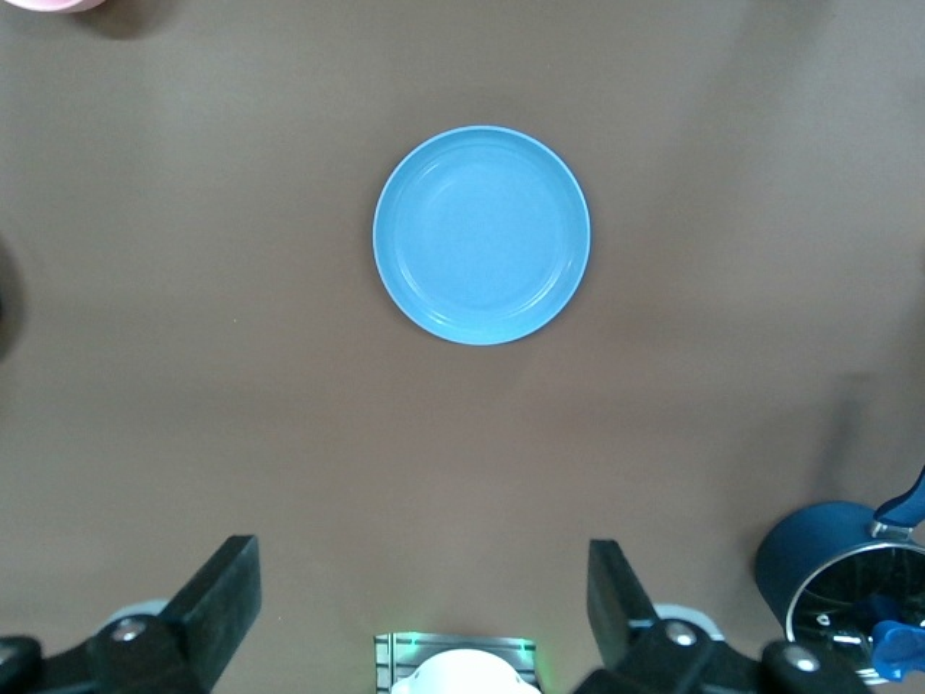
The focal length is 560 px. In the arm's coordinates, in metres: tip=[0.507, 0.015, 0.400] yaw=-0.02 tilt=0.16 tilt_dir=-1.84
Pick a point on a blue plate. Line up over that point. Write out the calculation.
Blue plate: at (483, 223)
Spot straight below the gripper: (467, 299)
Offset right in the picture ≈ 0.017 m
Offset up in the picture ≈ 0.073 m
Picture right, in the arm's axes = (cos(yaw), sin(yaw)) = (cos(-0.02), sin(-0.02)) = (1.000, -0.020)
Picture up, in the arm's axes = (-sin(yaw), cos(yaw)) = (0.020, 1.000)
Move = offset right × picture right + offset up × picture up = 0.017 × (1.000, -0.020) + 0.073 × (0.020, 1.000) = (0.018, 0.073) m
New position = tip + move = (0.507, 0.015) + (0.018, 0.073) = (0.525, 0.088) m
Length of the move = √(0.018² + 0.073²) = 0.075 m
Lined up already (within 0.02 m)? 0.075 ≥ 0.02, so no
